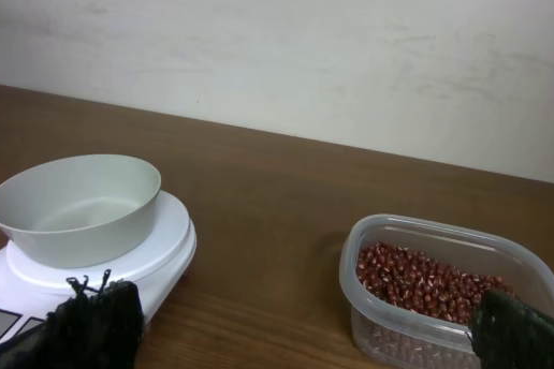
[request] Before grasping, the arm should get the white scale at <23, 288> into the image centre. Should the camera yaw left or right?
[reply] left
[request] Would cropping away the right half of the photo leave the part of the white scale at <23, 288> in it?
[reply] yes
